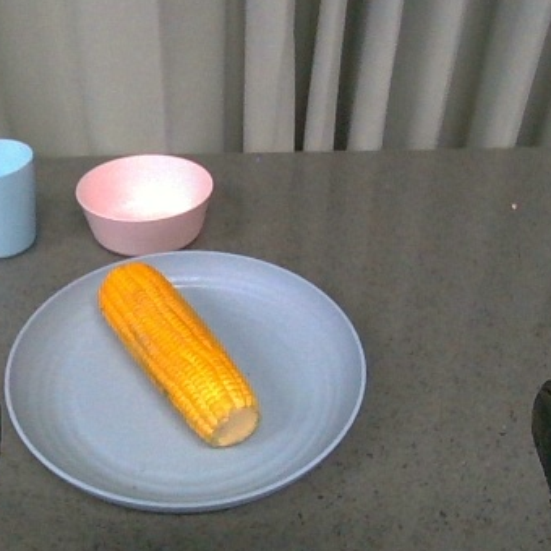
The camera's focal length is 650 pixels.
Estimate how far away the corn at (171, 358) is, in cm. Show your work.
Physical size ≈ 4.6 cm
Edges: (150, 376), (210, 329)
Size in the image = √((210 - 150)² + (376 - 329)²) = 76 px
Distance = focal length × physical size / size in the image = 650 × 4.6 / 76 = 39.3 cm
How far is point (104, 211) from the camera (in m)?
0.595
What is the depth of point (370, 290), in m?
0.511
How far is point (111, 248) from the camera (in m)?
0.555
